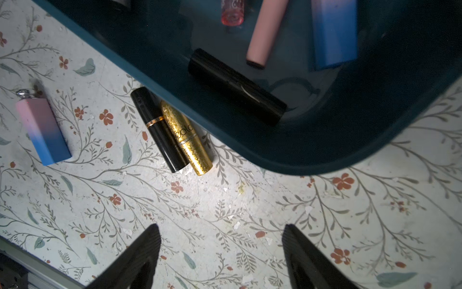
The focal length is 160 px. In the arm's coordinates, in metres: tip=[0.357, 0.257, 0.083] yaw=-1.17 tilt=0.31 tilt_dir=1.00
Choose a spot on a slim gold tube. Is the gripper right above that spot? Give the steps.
Slim gold tube: at (182, 128)
Spot straight below the gripper: (237, 180)
Offset right in the image ~ -0.048 m
Offset up in the image ~ 0.050 m
Image right, in the arm's axes = (cos(yaw), sin(yaw)) = (cos(-1.17), sin(-1.17)) = (0.390, -0.921)
Image up, in the arm's axes = (-sin(yaw), cos(yaw)) = (0.921, 0.390)
Move = offset right * image right + offset up * image up = -0.048 * (0.390, -0.921) + 0.050 * (0.921, 0.390) = (0.027, 0.064) m
New position = tip + move = (0.357, 0.257) + (0.027, 0.064) = (0.384, 0.321) m
Distance to move = sqrt(0.027**2 + 0.064**2) = 0.069 m
Lined up (within 0.02 m)? 0.069 >= 0.02, so no
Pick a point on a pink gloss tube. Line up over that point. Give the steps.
Pink gloss tube: at (272, 11)
Spot straight below the gripper: (237, 180)
Offset right in the image ~ 0.023 m
Offset up in the image ~ 0.126 m
Image right, in the arm's axes = (cos(yaw), sin(yaw)) = (cos(-1.17), sin(-1.17)) = (0.390, -0.921)
Image up, in the arm's axes = (-sin(yaw), cos(yaw)) = (0.921, 0.390)
Move = offset right * image right + offset up * image up = 0.023 * (0.390, -0.921) + 0.126 * (0.921, 0.390) = (0.125, 0.028) m
New position = tip + move = (0.357, 0.257) + (0.125, 0.028) = (0.482, 0.285) m
Distance to move = sqrt(0.125**2 + 0.028**2) = 0.128 m
Already lined up (within 0.02 m)? 0.128 >= 0.02, so no
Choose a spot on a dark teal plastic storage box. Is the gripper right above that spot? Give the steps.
Dark teal plastic storage box: at (405, 83)
Spot straight below the gripper: (237, 180)
Offset right in the image ~ 0.087 m
Offset up in the image ~ 0.079 m
Image right, in the arm's axes = (cos(yaw), sin(yaw)) = (cos(-1.17), sin(-1.17)) = (0.390, -0.921)
Image up, in the arm's axes = (-sin(yaw), cos(yaw)) = (0.921, 0.390)
Move = offset right * image right + offset up * image up = 0.087 * (0.390, -0.921) + 0.079 * (0.921, 0.390) = (0.107, -0.049) m
New position = tip + move = (0.357, 0.257) + (0.107, -0.049) = (0.464, 0.208) m
Distance to move = sqrt(0.107**2 + (-0.049)**2) = 0.118 m
Lined up (within 0.02 m)? 0.118 >= 0.02, so no
